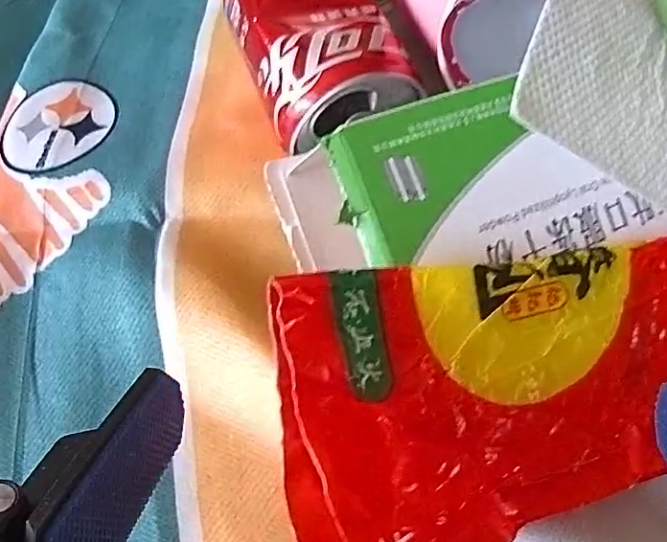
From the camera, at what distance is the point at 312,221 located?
0.634ft

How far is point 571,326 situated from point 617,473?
4.8 cm

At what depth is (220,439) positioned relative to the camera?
0.612ft

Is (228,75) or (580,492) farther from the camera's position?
(228,75)

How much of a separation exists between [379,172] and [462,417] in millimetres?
75

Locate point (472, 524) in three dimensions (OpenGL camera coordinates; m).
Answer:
(0.033, -0.064, -0.135)

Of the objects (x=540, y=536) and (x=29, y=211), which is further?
(x=29, y=211)

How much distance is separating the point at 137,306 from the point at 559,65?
163 millimetres

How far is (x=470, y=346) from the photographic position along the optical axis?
16.0cm

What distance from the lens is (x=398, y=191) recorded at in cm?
17.2

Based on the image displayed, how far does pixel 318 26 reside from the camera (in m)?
0.203

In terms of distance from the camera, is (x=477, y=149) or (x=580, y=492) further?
(x=477, y=149)

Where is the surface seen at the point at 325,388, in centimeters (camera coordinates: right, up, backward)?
(-0.2, -2.9, -14.6)

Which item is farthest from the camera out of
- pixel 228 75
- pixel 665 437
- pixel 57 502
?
pixel 228 75

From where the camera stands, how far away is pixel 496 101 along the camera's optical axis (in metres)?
0.177

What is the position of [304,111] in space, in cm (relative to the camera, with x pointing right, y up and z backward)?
(-1.0, 5.2, -19.0)

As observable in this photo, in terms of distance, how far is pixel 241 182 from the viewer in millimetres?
229

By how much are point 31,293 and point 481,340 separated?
0.170 metres

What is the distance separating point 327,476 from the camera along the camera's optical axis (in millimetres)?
134

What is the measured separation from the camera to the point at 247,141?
0.777 feet

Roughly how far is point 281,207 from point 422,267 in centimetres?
5.8

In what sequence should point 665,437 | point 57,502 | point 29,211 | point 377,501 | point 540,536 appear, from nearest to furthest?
point 57,502 → point 665,437 → point 377,501 → point 540,536 → point 29,211

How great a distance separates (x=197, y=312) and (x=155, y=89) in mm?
120
